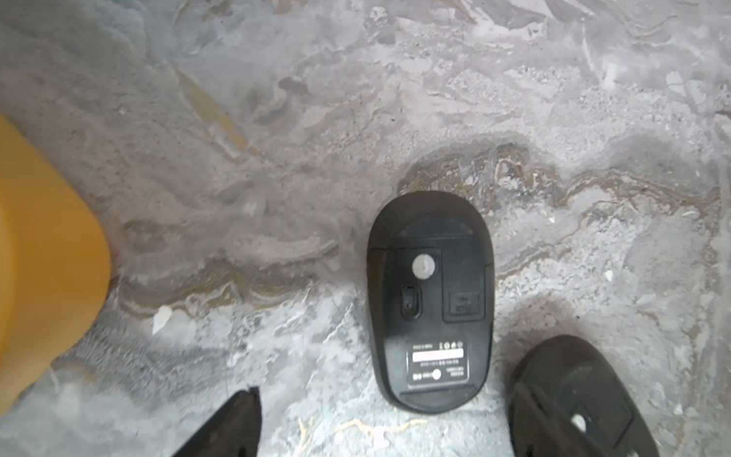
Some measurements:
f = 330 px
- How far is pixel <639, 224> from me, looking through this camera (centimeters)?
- It's 18.3 centimeters away.
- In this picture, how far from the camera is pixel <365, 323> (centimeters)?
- I'd say 16.8 centimeters.
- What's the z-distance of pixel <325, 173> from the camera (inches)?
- I'd estimate 6.6 inches.
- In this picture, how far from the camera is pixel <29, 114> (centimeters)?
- Pixel <29, 114> sits about 15.5 centimeters away.
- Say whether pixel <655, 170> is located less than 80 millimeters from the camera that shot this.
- No
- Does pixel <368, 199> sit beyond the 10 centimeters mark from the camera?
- Yes
